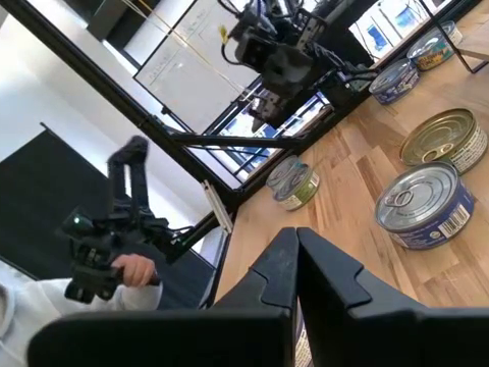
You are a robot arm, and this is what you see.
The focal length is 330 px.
- the gold-lidded can at (448, 139) left-right relation to gripper: right
- required lateral move for the blue-labelled tin at (426, 203): right
- the gold-lidded can at (448, 139) approach depth from the jaw tips (m): 0.25
- camera-to-blue-labelled tin at (426, 203) distance (m): 0.30
